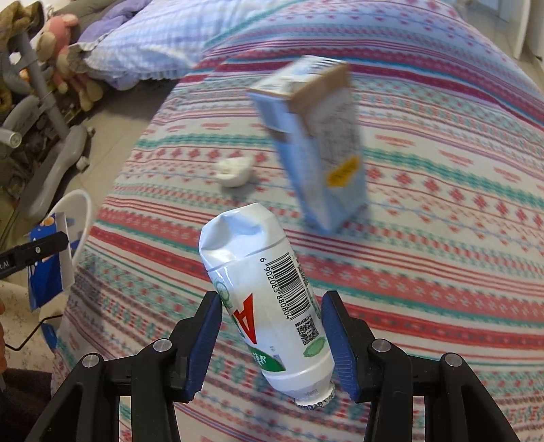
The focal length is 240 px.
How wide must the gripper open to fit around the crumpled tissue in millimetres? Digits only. 37
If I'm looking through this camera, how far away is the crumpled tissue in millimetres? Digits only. 213
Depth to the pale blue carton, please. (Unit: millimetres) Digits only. 116
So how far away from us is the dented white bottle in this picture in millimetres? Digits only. 92
